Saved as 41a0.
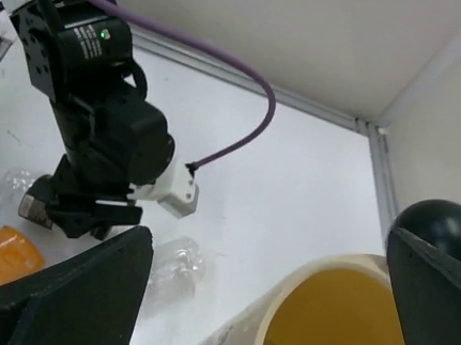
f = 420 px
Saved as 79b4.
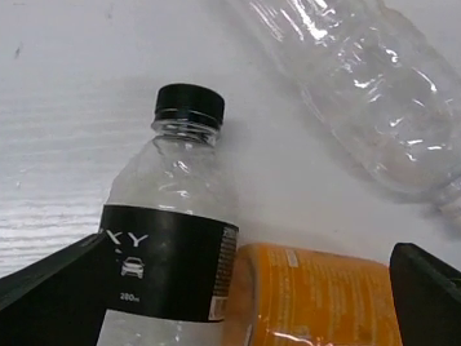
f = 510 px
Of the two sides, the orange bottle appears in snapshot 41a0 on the left.
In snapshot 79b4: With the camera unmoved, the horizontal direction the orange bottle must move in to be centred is left.
